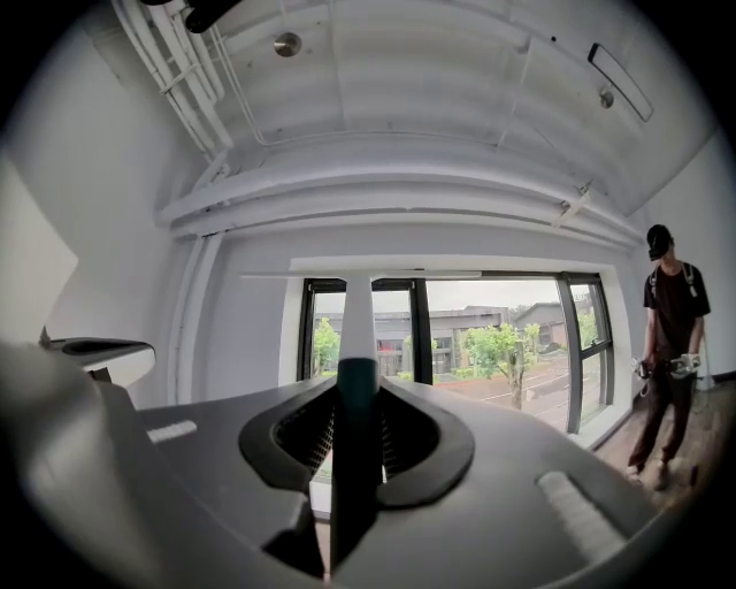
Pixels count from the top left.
(1) What's the distance to the dark handle at <357, 403> from the camera position? Report lengths in centimeters.
Solution: 8 cm
(2) How much more distant than the point at <484, 180> is the point at <404, 330>? Report lengths in centimeters.
Solution: 62 cm
(3) Depth to the point at <225, 261>, please. Report lengths in centimeters.
Solution: 122 cm
(4) What is the distance between the point at <315, 227> and the dark handle at <357, 403>, measured point to point? Report lengths in centimeters.
Solution: 128 cm
(5) How far from the camera would you say the point at <315, 227> is? Report lengths in centimeters.
Solution: 120 cm
